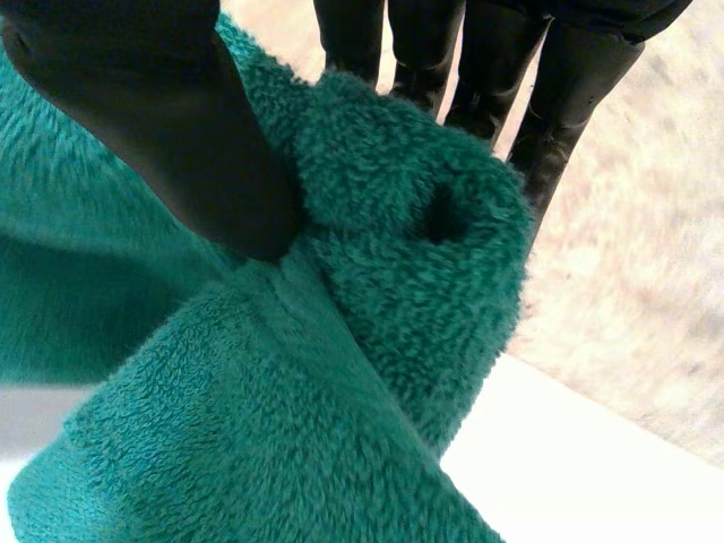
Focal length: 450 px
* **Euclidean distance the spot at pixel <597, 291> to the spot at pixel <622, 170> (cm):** 15.3
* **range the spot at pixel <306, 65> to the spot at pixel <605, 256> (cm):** 52.8
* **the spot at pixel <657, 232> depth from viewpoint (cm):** 53.0
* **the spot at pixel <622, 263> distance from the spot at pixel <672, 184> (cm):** 10.5
